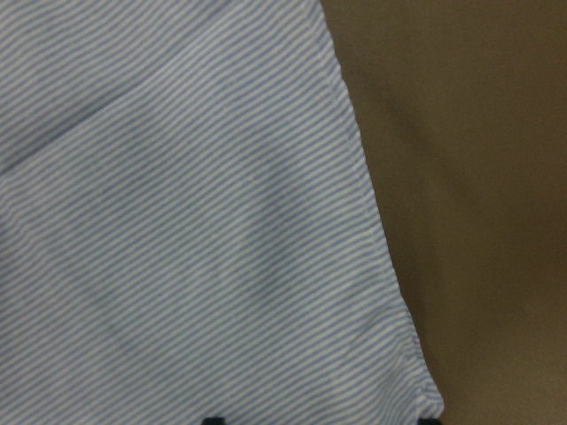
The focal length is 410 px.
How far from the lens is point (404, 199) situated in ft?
0.488

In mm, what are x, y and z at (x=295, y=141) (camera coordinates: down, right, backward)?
(-24, 4, -140)

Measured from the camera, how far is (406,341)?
0.137 metres

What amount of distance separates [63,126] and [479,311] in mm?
162

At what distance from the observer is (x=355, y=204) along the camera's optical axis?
0.137 metres

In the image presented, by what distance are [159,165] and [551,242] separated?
0.144 m

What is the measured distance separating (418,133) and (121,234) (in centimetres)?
11.2

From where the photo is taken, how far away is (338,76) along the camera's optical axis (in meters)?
0.132

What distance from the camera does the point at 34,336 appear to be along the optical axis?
142 millimetres

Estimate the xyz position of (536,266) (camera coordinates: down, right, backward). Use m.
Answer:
(0.020, 0.092, -0.149)

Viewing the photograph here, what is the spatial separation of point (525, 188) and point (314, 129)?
0.265 feet

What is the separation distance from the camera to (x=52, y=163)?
0.143 metres

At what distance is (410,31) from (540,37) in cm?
4.8

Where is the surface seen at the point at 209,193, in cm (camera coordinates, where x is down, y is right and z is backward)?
(-0.6, -2.6, -14.3)

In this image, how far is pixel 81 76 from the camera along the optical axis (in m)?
0.142

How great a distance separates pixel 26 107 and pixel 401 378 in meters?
0.159

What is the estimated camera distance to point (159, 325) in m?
0.143

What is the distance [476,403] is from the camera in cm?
14.8
